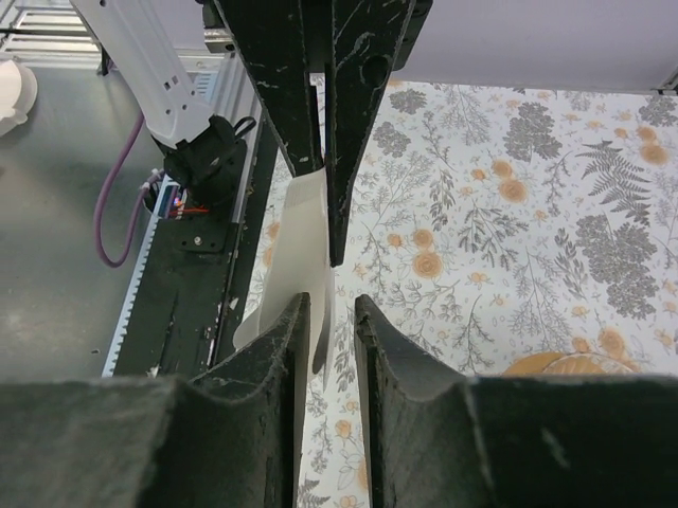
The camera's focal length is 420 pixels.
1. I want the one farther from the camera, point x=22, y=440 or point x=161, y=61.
point x=161, y=61
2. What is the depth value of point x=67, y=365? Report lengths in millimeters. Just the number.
501
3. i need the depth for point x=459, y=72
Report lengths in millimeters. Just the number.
760
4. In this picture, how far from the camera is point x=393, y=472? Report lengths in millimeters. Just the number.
61
